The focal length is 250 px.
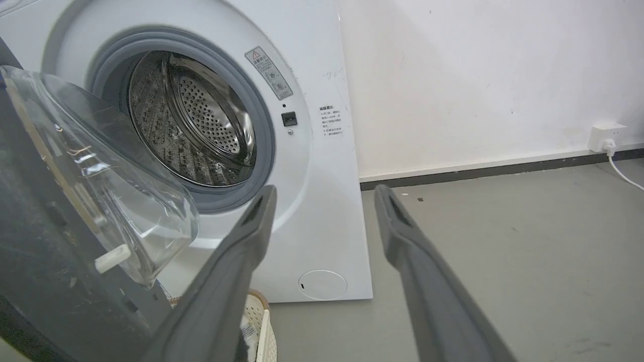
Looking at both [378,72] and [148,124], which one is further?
[378,72]

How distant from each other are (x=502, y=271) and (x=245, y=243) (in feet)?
2.439

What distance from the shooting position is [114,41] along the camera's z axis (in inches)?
14.12

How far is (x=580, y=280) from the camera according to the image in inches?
21.01

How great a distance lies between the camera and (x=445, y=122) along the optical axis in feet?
2.717

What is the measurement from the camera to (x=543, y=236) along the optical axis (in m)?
0.662

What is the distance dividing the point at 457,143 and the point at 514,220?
0.308m

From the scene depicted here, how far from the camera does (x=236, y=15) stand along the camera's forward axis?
0.324 metres

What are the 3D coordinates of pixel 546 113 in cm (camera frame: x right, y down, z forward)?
(75.2, -22.5, 78.0)

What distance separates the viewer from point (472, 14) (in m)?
0.659

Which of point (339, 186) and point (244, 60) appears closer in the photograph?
point (244, 60)

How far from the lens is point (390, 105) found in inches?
32.12

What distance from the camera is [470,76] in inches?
29.35

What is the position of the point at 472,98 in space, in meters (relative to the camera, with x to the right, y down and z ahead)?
(0.491, -0.269, 0.778)

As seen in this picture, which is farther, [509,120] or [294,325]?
[509,120]

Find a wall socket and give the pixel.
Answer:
[607,136]

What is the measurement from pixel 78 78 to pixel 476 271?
36.76 inches

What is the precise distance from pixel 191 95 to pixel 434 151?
0.837 metres
